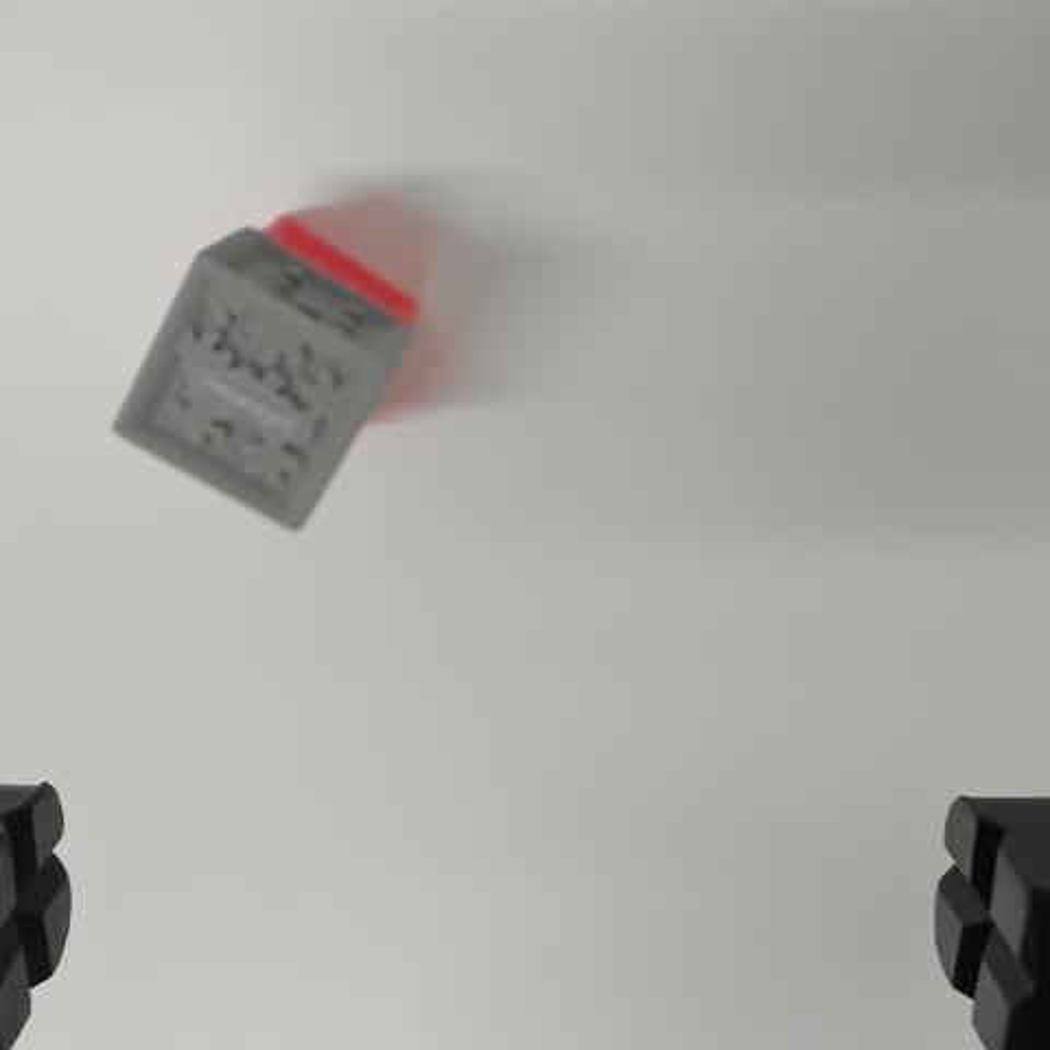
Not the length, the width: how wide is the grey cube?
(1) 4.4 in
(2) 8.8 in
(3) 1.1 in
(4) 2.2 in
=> (4) 2.2 in
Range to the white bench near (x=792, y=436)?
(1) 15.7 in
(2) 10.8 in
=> (1) 15.7 in
